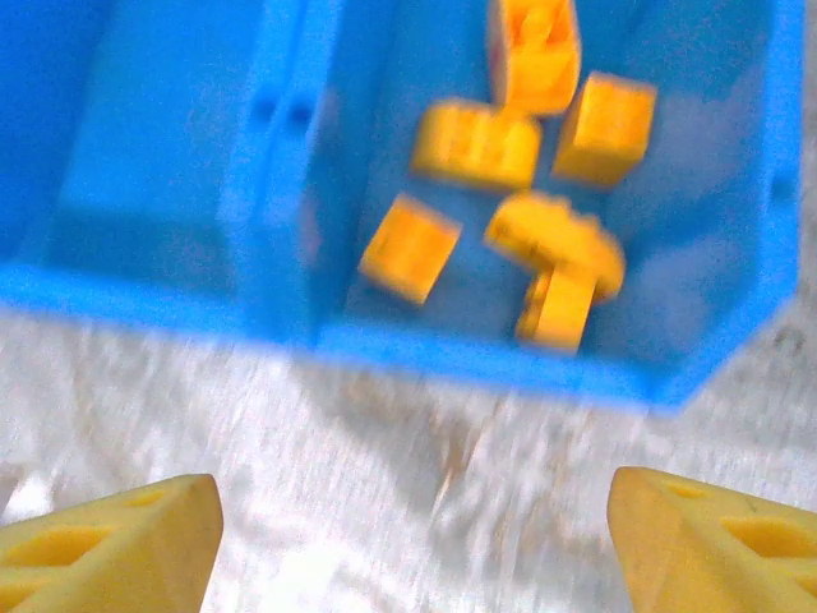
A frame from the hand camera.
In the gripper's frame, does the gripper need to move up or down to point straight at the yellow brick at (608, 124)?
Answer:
Up.
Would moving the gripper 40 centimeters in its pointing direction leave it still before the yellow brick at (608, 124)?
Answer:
No.
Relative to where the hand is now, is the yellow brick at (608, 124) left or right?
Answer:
Right.
